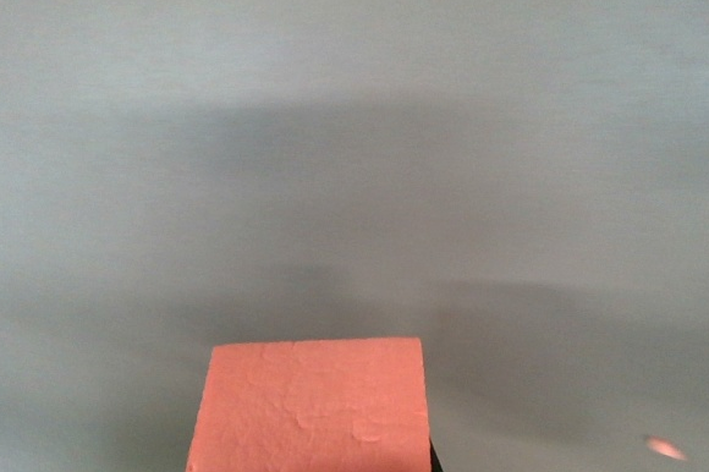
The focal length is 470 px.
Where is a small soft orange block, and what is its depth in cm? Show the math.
Location: (309, 453)
Endpoints: (191, 448), (428, 438)
Size in pixels = √((428 - 191)² + (448 - 438)²) = 237 px
Real size ≈ 6.4 cm
Distance = focal length · real size / size in pixels = 470 · 6.4 / 237 = 12.7 cm
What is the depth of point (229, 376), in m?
0.14
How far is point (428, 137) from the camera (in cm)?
21.9
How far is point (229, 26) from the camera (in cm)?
22.8
